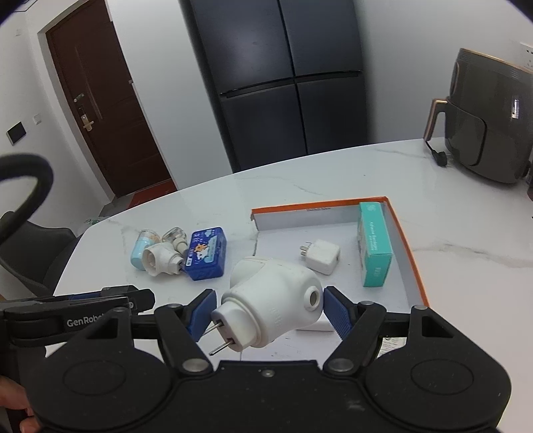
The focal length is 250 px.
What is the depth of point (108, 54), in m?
1.304
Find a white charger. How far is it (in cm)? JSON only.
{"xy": [320, 254], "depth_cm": 33.3}
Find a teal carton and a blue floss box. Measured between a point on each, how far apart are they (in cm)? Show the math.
Teal carton: pixel (372, 235), depth ≈ 28.5 cm
Blue floss box: pixel (206, 256), depth ≈ 37.5 cm
Offset across the image ≈ 22.3 cm
Depth offset = 37.5 − 28.5 = 9.0 cm
Straight-line distance = √(offset across the image² + depth offset²) = √(22.3² + 9.0²) = 24.0 cm
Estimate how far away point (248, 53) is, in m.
0.961
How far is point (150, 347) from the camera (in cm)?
27.7
